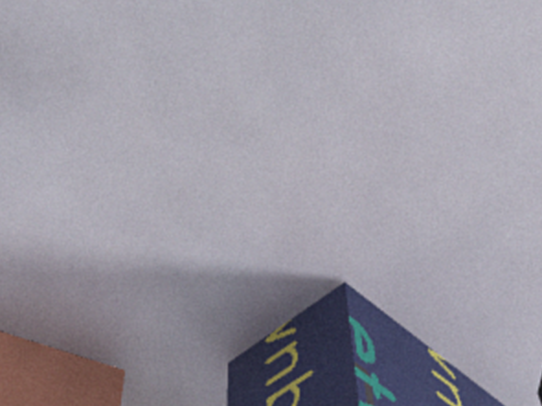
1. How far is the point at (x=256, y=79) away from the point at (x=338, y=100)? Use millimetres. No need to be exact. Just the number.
14
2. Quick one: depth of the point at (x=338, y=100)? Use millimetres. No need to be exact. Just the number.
161
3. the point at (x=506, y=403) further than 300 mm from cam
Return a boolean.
False
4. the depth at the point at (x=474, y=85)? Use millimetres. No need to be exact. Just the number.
160
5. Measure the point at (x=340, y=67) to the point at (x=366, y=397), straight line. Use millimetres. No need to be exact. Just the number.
57
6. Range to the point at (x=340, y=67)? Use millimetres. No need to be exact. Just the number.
157
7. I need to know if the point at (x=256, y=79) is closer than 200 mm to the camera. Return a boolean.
True
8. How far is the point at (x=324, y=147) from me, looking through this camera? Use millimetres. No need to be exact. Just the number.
167
